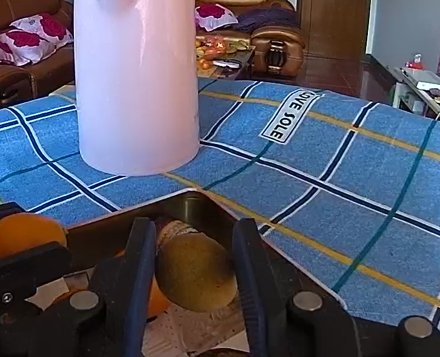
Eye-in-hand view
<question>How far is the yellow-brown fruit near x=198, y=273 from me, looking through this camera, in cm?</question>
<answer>11.1 centimetres</answer>
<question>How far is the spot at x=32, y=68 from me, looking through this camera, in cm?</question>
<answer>206.4 centimetres</answer>
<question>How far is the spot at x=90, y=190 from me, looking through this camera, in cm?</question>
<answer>34.1 centimetres</answer>
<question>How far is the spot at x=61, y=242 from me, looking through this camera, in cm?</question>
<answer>15.7 centimetres</answer>
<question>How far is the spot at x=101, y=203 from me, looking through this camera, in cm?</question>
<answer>32.3 centimetres</answer>
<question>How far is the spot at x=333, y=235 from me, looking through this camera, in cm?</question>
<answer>29.9 centimetres</answer>
